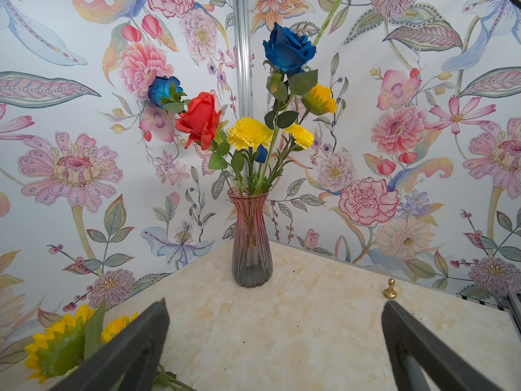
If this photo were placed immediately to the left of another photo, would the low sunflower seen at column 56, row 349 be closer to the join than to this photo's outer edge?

no

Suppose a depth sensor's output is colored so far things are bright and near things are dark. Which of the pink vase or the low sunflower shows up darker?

the low sunflower

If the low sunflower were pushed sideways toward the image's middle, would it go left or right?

right

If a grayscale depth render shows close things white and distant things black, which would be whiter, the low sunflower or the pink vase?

the low sunflower

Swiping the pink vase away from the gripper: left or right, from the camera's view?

left

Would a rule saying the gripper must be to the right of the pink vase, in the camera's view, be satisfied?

yes

